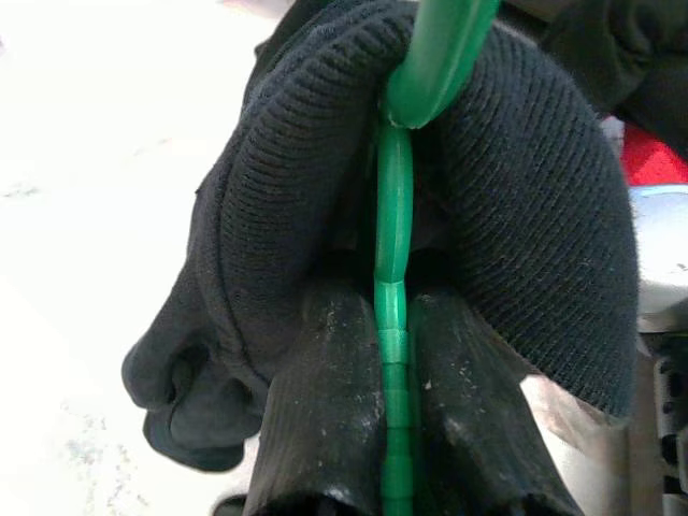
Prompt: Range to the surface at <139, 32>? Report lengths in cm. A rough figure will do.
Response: 92 cm.

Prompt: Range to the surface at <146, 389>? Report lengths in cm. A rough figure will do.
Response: 17 cm.

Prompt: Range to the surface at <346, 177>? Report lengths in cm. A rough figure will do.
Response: 8 cm.

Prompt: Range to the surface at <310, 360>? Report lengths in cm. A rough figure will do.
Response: 6 cm.

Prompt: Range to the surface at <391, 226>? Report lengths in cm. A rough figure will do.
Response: 7 cm.

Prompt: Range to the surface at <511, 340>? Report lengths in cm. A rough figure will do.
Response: 8 cm.

